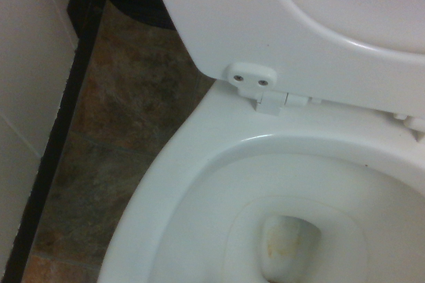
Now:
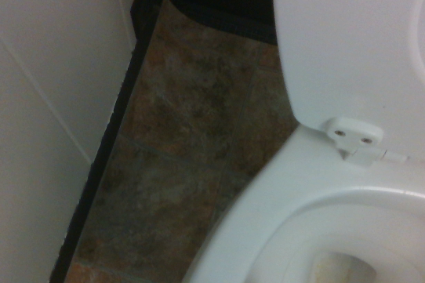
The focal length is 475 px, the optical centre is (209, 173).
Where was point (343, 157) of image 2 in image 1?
[254, 108]
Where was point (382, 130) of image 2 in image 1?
[274, 70]
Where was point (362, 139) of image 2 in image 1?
[259, 82]
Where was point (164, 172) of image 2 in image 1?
[118, 165]
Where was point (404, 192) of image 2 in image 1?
[311, 135]
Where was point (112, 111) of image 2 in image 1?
[60, 106]
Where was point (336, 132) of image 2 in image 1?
[235, 77]
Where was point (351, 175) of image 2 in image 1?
[262, 124]
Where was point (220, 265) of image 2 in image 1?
[146, 213]
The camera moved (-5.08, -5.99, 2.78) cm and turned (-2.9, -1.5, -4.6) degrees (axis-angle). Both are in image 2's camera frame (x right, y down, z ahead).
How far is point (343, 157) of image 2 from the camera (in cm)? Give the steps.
In image 1: (254, 108)
Lens distortion: small
Without the rotation = (254, 108) rotated by (2.9, 1.5, 4.6) degrees = (273, 87)
Disparity in x = 273 − 343 = -70 px
Pixels from centre = 273 − 209 = 64 px
Depth = (focal length × move right − pixels from centre × move ahead) / disparity = (475 × (-5.08) − 64 × 2.78) / (-70) = (-2413 − 177.92) / (-70) = -2590.92 / (-70) = 37.0 cm
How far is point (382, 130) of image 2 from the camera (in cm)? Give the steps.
In image 1: (274, 70)
Lens distortion: small
Without the rotation = (274, 70) rotated by (2.9, 1.5, 4.6) degrees = (297, 50)
Disparity in x = 297 − 382 = -85 px
Pixels from centre = 297 − 209 = 88 px
Depth = (focal length × move right − pixels from centre × move ahead) / disparity = (475 × (-5.08) − 88 × 2.78) / (-85) = (-2413 − 244.64) / (-85) = -2657.64 / (-85) = 31.3 cm
